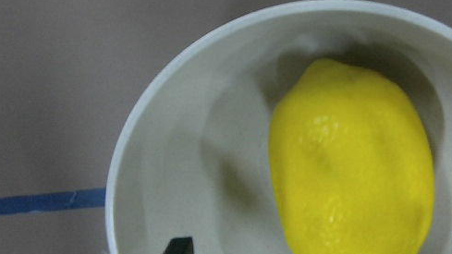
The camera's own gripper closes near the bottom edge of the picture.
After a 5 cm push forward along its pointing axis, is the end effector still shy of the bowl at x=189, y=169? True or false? false
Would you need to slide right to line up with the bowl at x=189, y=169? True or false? false
